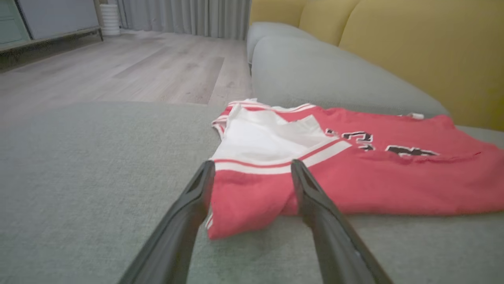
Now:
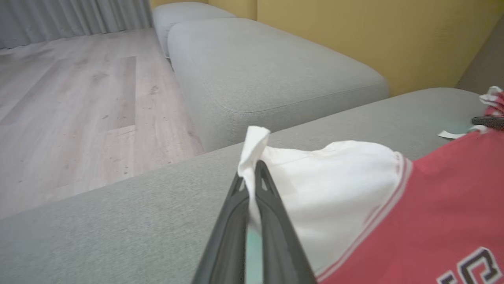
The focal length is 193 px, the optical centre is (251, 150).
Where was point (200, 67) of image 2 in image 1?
[275, 65]
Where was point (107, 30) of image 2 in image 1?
[208, 35]
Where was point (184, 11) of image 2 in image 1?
[275, 29]
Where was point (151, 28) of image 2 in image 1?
[243, 40]
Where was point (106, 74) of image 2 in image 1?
[198, 65]
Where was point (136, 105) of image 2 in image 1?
[213, 91]
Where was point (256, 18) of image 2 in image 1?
[337, 44]
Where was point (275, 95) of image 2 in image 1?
[331, 94]
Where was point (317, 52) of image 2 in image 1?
[384, 76]
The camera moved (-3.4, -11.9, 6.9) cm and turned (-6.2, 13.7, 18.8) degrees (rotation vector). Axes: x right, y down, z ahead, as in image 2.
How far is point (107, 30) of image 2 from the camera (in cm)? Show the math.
Same point in image 1: (208, 35)
Lens distortion: too large to triangulate
Estimated depth ≈ 251.3 cm
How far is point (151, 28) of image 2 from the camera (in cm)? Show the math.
Same point in image 1: (243, 40)
Lens distortion: small
Without the rotation = (243, 40) rotated by (6.2, -13.7, -18.8) degrees = (149, 20)
Disparity in y = 20 - 28 = -8 px, too small to triangulate
Estimated depth ≈ 260.9 cm
